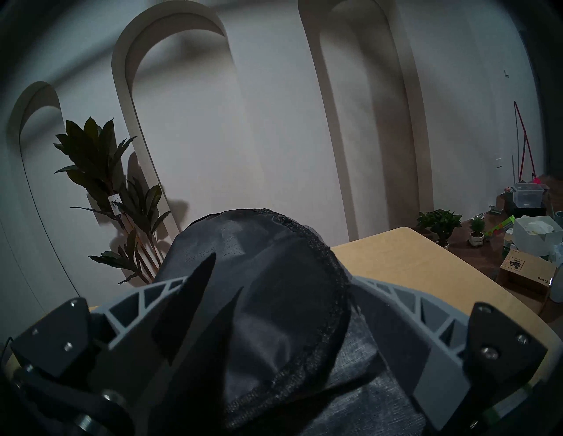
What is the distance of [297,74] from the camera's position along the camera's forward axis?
1.291 m

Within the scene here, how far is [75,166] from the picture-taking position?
1128mm

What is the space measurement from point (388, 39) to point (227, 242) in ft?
6.835

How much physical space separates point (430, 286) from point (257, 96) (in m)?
1.378

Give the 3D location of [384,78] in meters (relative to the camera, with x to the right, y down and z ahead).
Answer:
(0.828, -1.085, 1.512)

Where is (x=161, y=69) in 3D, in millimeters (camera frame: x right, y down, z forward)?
(-833, -1052, 1341)

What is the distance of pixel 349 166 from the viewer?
66.25 inches

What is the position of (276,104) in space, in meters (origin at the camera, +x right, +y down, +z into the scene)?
(-0.013, -0.723, 1.336)

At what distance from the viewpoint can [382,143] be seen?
1.655m

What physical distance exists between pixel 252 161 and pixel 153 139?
748mm

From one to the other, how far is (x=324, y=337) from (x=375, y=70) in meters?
1.974

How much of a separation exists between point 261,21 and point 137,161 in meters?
1.212

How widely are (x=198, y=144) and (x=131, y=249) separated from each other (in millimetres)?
855

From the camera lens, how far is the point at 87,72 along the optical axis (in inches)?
43.41

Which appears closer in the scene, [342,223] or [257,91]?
[257,91]

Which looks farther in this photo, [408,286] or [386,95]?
[386,95]

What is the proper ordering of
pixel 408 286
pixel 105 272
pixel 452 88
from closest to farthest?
pixel 408 286, pixel 452 88, pixel 105 272

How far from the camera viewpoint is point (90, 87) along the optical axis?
3.733 ft

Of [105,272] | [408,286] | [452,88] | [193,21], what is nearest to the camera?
[408,286]

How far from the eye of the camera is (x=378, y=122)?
5.275ft

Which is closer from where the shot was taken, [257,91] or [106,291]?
[257,91]

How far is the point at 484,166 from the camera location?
5.238ft

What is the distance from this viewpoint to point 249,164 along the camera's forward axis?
1599mm
